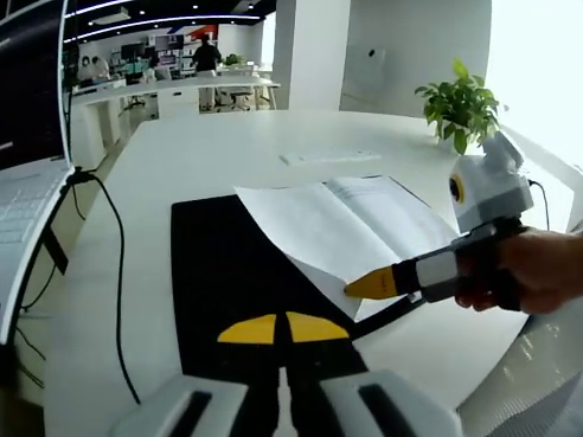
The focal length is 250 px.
Am I right that the potted plant located at (465, 113) is closer to the camera than the raised page located at (312, 230), or not? Return a boolean.
false
Give the depth of the surface at (363, 51) relative to the camera. Measure in m.
approx. 2.88 m
Between the potted plant located at (465, 113) and the surface at (175, 0), what's the distance (m)?
approx. 6.37 m
From this vantage point, how far off is the surface at (421, 20) (m)?
approx. 1.98 m
